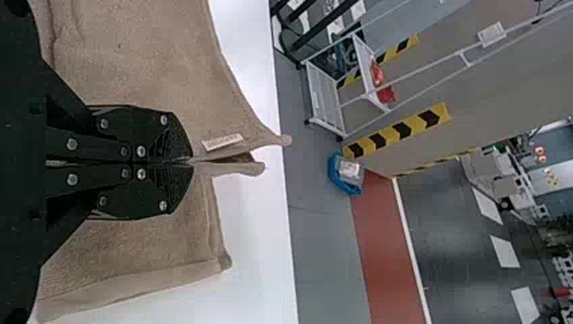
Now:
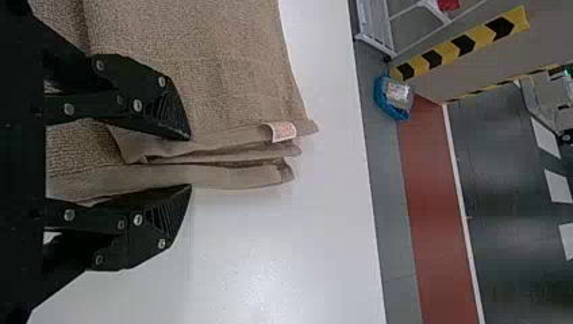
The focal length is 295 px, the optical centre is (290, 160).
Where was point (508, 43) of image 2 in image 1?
[438, 130]
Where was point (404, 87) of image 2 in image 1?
[355, 165]
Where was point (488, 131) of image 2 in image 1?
[436, 201]
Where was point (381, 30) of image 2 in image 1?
[333, 115]
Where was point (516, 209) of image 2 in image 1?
[470, 277]
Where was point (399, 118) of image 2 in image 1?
[352, 192]
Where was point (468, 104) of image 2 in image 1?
[414, 178]
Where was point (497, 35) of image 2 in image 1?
[428, 124]
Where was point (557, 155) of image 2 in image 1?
[499, 221]
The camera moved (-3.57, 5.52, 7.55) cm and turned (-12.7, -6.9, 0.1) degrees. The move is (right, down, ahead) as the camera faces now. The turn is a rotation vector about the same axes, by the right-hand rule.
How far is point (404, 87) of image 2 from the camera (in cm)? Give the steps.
Match in image 1: (355, 165)
Lens distortion: small
Corrected for the turn = (355, 165) rotated by (12.7, 6.9, -0.1) degrees = (395, 98)
Disparity in y = 98 - 87 = 11 px
Pixels from centre = 98 - 160 = -62 px
Depth = (focal length * move down - pixels from centre * move ahead) / disparity = (295 * 5.52 - (-62) * 7.55) / 11 = (1628.4 - (-468.1)) / 11 = 2096.5 / 11 = 190.6 cm
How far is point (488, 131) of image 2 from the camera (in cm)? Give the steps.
Match in image 1: (436, 201)
Lens distortion: small
Corrected for the turn = (436, 201) rotated by (12.7, 6.9, -0.1) degrees = (482, 135)
Disparity in x = 482 - 488 = -6 px, too small to triangulate
Depth by eye: about 345.0 cm
